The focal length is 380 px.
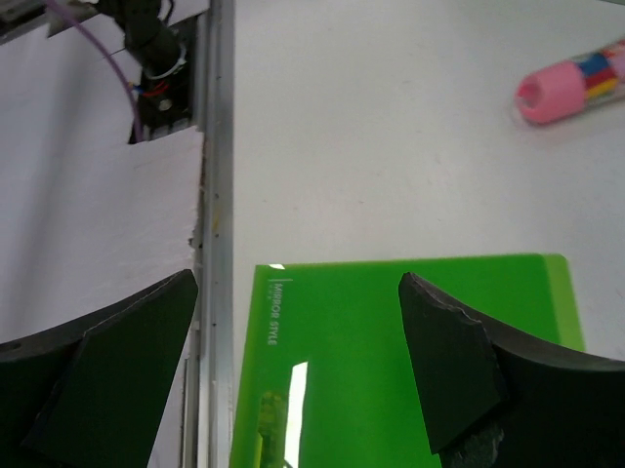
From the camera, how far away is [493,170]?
0.323 metres

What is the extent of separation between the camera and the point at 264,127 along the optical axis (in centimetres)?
43.7

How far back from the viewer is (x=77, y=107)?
60.1 centimetres

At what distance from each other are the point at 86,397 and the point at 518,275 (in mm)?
286

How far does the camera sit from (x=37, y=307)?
0.448 meters

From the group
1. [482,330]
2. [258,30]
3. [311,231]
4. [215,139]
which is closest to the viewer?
[482,330]

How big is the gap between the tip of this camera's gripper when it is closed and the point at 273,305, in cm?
19.2

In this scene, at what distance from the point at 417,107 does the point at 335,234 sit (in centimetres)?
15.3

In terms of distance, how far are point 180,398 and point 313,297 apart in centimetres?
14.8

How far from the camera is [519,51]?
1.191ft

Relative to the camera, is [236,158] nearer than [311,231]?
No

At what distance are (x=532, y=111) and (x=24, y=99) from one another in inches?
31.20

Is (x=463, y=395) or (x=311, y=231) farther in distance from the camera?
(x=311, y=231)

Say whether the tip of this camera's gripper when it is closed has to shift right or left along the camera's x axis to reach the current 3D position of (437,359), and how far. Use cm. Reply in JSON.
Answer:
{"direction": "right", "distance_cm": 4.2}

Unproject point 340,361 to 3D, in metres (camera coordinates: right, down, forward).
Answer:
(0.021, 0.095, 0.299)

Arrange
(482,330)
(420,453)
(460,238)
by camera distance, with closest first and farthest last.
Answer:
(482,330) → (420,453) → (460,238)

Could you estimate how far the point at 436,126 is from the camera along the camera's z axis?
0.361 meters

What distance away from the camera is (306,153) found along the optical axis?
0.400 m

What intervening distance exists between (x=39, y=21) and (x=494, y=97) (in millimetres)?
912

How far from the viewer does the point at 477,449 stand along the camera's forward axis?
84mm

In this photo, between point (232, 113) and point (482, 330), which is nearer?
point (482, 330)

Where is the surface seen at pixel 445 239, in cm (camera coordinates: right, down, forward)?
(10.9, 0.0, 31.4)

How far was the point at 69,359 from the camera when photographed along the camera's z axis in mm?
74

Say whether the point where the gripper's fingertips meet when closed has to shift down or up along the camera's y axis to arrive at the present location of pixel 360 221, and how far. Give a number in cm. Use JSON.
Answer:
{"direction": "up", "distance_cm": 3.3}

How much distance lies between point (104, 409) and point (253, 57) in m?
0.497

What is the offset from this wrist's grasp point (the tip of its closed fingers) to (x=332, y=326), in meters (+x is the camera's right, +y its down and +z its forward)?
(0.022, 0.054, 0.163)

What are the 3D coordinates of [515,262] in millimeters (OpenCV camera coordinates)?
(153, 17, 287)
